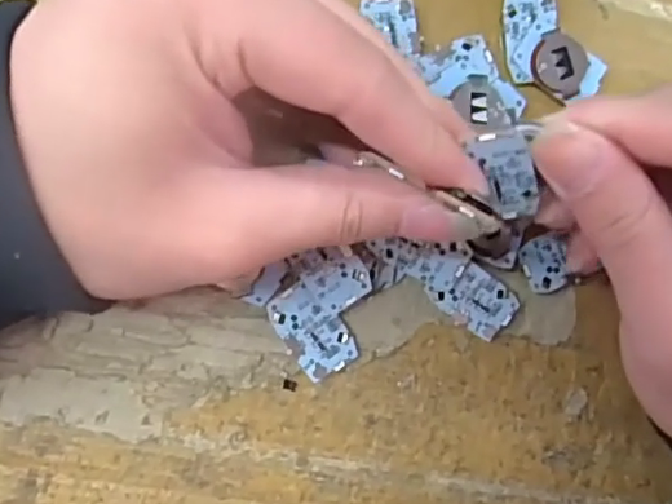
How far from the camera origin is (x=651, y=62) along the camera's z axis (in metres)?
0.233

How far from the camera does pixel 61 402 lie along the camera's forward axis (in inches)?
8.56

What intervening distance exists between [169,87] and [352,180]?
0.046 metres

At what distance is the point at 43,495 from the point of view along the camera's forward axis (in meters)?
0.219

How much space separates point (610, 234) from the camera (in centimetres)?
16.2

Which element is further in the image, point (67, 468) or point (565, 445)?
point (565, 445)

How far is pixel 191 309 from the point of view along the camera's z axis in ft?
0.730

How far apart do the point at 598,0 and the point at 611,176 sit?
0.102 meters

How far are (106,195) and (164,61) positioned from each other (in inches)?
1.14

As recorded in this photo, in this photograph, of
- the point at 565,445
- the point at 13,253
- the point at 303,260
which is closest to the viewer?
the point at 13,253

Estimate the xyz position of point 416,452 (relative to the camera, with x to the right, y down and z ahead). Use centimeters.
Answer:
(2.6, 6.4, 23.3)

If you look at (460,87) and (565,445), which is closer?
(460,87)

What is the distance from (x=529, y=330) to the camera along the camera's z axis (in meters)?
0.237

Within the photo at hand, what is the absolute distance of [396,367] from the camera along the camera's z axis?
0.230 meters

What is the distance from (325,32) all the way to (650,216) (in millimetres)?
83

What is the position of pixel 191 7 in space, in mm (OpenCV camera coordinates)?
(-25, -43, 127)

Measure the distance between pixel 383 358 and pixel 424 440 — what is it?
30mm

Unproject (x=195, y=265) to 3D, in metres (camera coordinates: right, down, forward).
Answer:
(-0.029, 0.003, 0.151)

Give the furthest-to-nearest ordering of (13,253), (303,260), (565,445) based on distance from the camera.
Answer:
(565,445) → (303,260) → (13,253)

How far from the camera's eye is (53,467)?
0.219 metres

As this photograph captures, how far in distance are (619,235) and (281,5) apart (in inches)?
3.56

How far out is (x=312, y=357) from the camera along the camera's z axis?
0.221 meters
